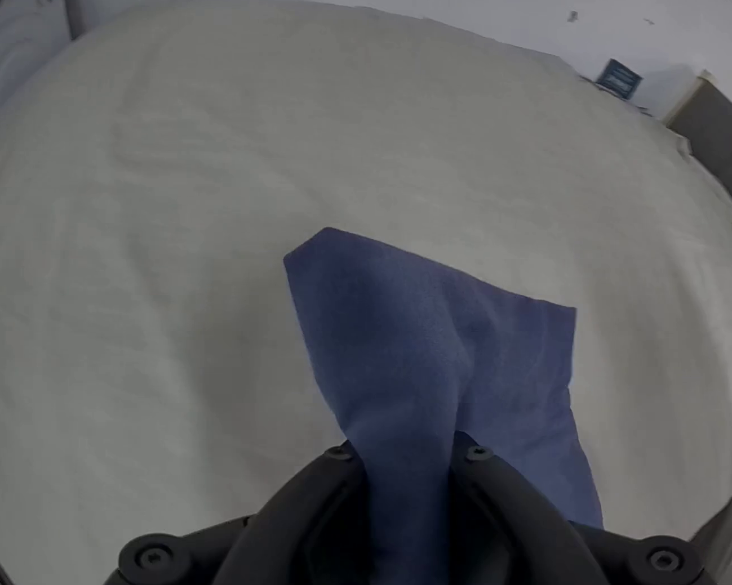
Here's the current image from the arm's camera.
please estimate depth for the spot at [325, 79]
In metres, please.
0.358 metres

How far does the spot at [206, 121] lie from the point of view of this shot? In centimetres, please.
28.8 centimetres

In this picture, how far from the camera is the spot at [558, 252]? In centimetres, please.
29.0 centimetres

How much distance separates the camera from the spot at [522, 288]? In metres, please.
0.260 metres

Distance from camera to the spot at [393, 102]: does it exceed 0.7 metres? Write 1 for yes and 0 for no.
0

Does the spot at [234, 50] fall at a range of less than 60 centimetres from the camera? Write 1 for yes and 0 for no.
1

